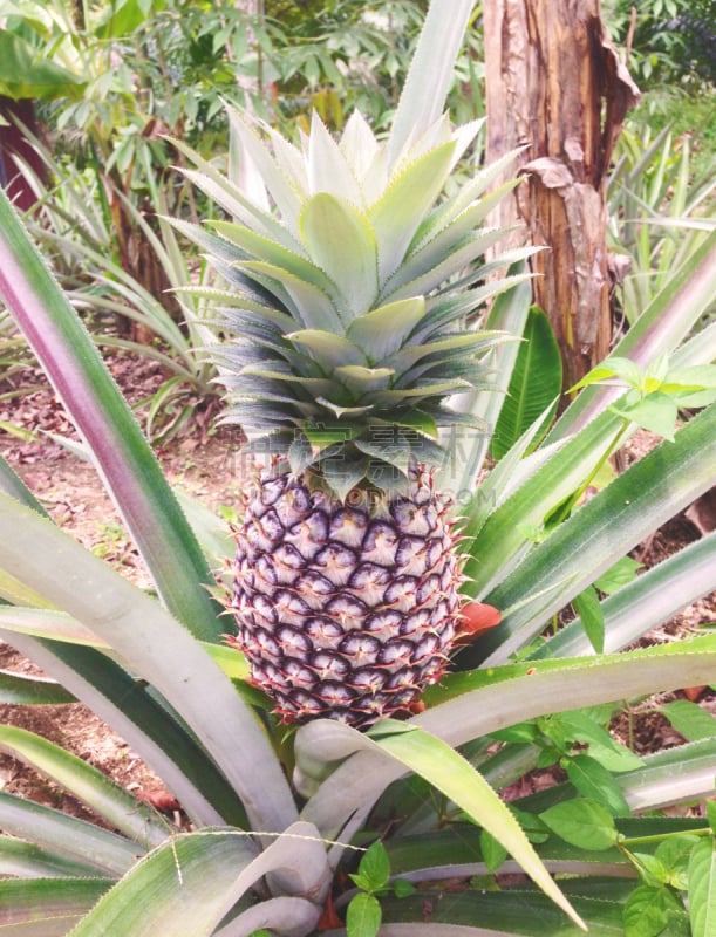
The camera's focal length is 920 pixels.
the long green leaf at <490, 399> distance from the pineapple at <348, 404> = 0.191 meters
the long green leaf at <490, 399> width, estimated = 0.038 meters
width of the pineapple = 0.147 meters
farther of the broad green leaf at <530, 384> and the pineapple = the broad green leaf
physical length of the pineapple = 0.348 meters
